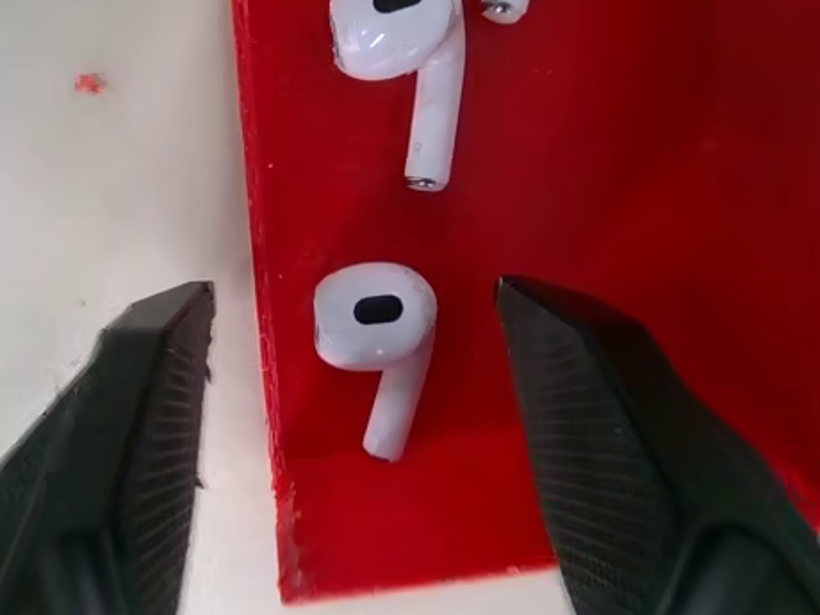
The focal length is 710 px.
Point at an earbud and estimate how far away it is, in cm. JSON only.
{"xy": [377, 311], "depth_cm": 9.8}
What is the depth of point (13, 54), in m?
0.104
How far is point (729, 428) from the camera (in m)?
0.065
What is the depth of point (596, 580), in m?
0.071
